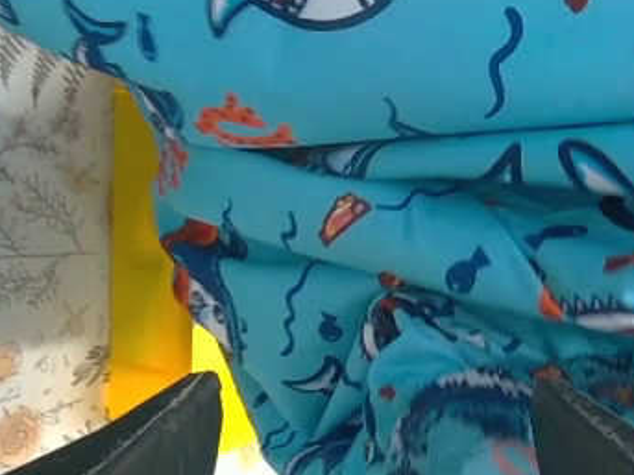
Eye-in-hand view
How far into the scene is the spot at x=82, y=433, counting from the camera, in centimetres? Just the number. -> 39.8
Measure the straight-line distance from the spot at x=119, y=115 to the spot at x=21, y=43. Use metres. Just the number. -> 0.063
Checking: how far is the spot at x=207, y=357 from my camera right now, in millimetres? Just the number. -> 398
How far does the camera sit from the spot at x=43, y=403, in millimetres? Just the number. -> 375
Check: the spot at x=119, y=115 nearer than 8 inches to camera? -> No.
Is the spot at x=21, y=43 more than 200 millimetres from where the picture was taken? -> Yes.
